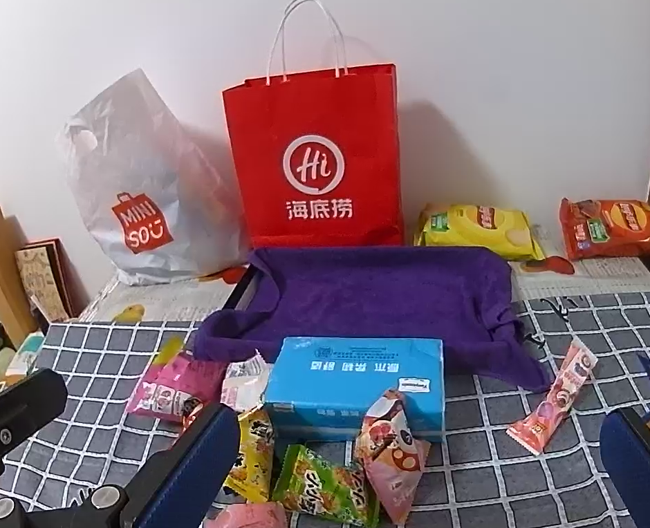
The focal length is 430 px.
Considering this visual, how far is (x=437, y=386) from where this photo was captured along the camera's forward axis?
33.2cm

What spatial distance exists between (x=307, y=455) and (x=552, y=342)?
0.967 ft

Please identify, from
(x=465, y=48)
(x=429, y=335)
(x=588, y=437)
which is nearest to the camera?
(x=588, y=437)

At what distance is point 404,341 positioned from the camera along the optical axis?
0.38m

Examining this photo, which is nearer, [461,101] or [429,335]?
[429,335]

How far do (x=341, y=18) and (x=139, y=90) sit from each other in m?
0.31

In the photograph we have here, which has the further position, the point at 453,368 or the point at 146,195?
the point at 146,195

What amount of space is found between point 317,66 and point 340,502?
1.927 feet

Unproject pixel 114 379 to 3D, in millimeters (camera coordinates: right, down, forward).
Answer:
(-269, 135, 472)

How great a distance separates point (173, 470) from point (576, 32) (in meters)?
0.72

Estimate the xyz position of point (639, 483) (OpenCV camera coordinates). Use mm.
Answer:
(67, 49, 66)

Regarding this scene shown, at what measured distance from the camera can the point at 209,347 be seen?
0.46m

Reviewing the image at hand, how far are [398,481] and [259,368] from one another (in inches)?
6.73

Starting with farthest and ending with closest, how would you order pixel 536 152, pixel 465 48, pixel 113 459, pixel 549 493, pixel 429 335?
pixel 536 152
pixel 465 48
pixel 429 335
pixel 113 459
pixel 549 493

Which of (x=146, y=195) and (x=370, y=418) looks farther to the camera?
(x=146, y=195)

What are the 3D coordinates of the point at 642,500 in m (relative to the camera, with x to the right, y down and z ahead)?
(0.067, 0.053, 0.063)

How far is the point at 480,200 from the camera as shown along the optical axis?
0.68m

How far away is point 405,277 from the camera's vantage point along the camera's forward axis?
1.850 ft

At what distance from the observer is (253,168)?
57.8 centimetres

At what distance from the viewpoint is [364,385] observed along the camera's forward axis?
1.129ft

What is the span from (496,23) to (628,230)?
1.265 ft

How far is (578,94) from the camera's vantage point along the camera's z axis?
1.823 feet

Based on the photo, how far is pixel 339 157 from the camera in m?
0.55
